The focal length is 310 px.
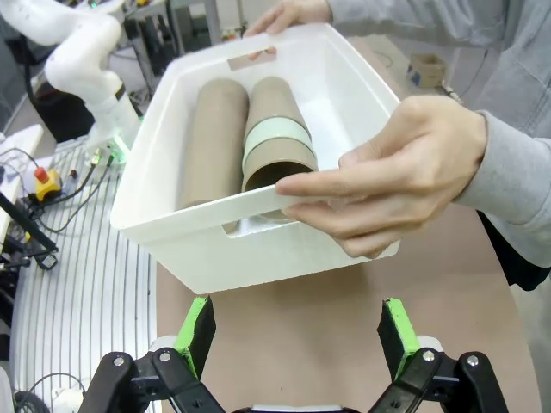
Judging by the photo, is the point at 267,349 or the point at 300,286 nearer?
the point at 267,349

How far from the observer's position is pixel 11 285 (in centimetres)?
63.5

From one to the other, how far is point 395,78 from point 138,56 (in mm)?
2088

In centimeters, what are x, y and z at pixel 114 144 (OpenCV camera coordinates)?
(-45.5, -20.5, 78.2)

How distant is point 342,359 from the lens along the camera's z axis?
0.400m

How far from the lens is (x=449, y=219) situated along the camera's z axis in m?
0.504

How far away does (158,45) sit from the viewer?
2267 mm

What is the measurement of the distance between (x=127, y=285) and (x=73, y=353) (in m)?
0.211

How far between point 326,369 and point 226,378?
14.1 centimetres

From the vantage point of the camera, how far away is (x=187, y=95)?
462 mm

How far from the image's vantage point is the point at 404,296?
1.444 ft

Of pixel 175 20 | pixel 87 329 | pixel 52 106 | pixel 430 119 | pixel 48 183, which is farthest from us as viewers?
pixel 175 20

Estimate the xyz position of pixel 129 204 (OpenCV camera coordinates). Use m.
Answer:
(-0.135, -0.012, 0.266)

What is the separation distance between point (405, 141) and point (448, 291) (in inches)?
14.61

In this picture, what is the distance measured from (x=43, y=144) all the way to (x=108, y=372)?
2.757m

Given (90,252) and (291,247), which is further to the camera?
(90,252)

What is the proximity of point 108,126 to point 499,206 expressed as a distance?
0.882m

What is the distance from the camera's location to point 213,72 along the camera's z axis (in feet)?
1.464

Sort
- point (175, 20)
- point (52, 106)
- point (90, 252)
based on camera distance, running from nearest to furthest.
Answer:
point (90, 252), point (52, 106), point (175, 20)

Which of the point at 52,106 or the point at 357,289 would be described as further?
the point at 52,106

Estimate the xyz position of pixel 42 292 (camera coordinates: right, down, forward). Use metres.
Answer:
(-0.600, 0.195, 0.623)

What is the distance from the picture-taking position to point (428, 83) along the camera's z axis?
209.1 cm

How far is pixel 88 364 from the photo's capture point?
526mm
